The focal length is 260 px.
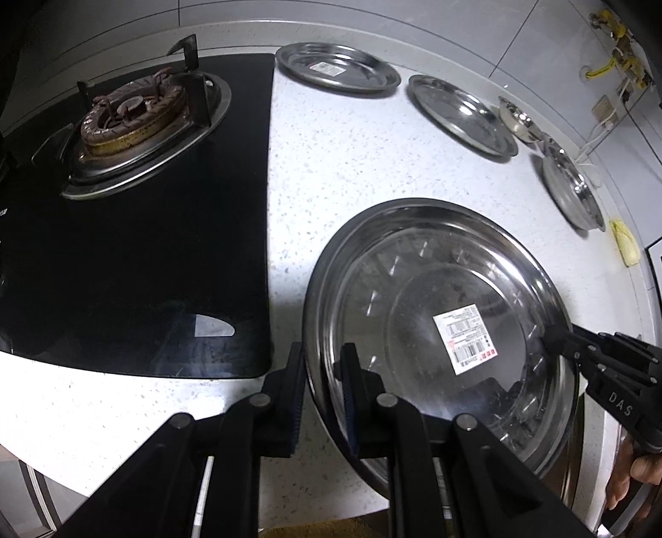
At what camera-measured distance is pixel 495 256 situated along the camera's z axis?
0.593 feet

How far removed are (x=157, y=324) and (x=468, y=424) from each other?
147 mm

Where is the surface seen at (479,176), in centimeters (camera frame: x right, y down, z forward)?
(16.1, -10.1, 23.8)

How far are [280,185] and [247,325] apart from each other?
0.320ft

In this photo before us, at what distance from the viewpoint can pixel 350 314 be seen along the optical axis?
13.8 cm

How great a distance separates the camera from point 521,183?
266 mm

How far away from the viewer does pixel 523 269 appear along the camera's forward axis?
176 mm

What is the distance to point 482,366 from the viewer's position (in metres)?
0.14

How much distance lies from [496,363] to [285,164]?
207 millimetres

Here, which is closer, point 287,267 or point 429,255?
point 287,267

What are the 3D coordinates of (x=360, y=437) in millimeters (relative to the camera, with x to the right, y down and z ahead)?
(9, 51, 67)

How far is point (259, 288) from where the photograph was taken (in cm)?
13.6

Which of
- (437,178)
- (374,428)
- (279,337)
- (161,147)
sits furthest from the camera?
(437,178)

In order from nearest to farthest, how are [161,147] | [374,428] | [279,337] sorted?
[374,428] < [279,337] < [161,147]

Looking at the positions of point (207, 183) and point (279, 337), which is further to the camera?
point (207, 183)

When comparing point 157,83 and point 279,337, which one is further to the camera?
point 157,83

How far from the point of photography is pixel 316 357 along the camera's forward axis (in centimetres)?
11.1

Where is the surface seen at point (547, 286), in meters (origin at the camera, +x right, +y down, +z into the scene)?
(0.185, 0.012, 0.166)

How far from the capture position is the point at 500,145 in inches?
11.42

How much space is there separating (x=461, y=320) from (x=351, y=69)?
0.34m

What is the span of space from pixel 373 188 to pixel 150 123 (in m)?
0.19

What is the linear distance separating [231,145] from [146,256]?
0.10 metres

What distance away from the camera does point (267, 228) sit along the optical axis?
154 mm
